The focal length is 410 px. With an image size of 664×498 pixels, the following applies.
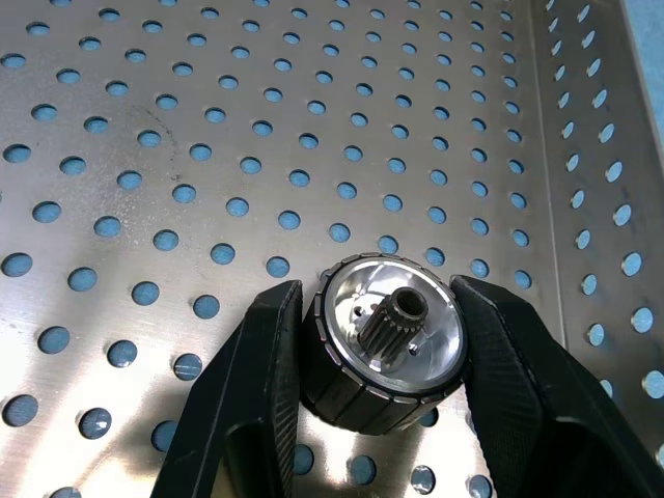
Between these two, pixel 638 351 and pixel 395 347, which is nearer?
pixel 395 347

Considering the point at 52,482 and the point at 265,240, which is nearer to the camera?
the point at 52,482

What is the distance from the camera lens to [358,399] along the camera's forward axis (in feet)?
0.279

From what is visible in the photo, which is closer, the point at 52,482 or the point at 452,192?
the point at 52,482

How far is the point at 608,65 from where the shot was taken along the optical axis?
0.493ft

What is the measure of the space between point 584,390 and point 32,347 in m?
0.117

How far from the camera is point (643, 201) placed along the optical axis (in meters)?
0.122

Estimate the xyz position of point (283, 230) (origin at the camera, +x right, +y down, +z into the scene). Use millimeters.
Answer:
(-14, -6, 128)

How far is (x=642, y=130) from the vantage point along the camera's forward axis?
130 mm

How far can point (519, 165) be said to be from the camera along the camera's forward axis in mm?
165

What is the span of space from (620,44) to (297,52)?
0.120m

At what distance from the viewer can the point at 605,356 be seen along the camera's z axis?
0.122 meters

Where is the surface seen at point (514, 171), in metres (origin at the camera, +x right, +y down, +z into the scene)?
(0.074, -0.031, 0.161)

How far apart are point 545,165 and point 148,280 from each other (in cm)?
15.4

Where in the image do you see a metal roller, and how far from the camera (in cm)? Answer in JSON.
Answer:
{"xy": [386, 343], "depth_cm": 8.3}

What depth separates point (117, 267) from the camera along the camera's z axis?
11.1 cm

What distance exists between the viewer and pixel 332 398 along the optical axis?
91mm

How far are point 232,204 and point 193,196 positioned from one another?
0.48 inches
